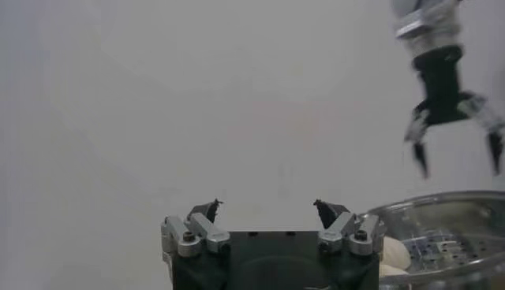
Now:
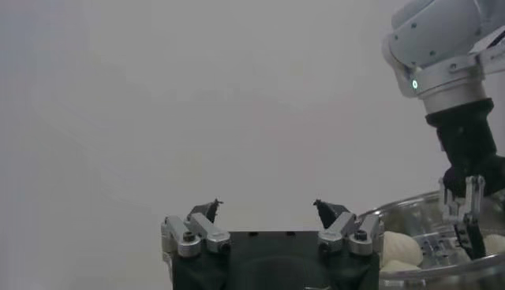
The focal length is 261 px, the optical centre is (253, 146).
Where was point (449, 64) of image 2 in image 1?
moved
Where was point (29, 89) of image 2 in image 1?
[16, 83]
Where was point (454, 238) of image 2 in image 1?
[442, 242]
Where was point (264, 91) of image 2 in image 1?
[257, 91]
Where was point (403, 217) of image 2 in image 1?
[392, 221]
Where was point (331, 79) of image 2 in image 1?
[324, 81]
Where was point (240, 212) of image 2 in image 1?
[230, 213]
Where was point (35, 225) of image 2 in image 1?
[19, 223]
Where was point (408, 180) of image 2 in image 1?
[398, 184]
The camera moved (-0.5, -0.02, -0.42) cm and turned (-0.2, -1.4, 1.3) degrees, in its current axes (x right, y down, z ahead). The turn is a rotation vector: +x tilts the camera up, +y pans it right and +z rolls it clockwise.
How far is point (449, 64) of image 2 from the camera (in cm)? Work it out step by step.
Match in image 1: it moved, so can't triangulate
Depth by eye ≈ 28.3 cm
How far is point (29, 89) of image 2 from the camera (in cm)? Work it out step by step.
Match in image 1: (16, 83)
Lens distortion: small
Corrected for the turn = (16, 83) rotated by (0.2, 1.4, -1.3) degrees = (26, 89)
Shift in x = 26 − 29 = -3 px, too small to triangulate
Depth by eye ≈ 62.7 cm
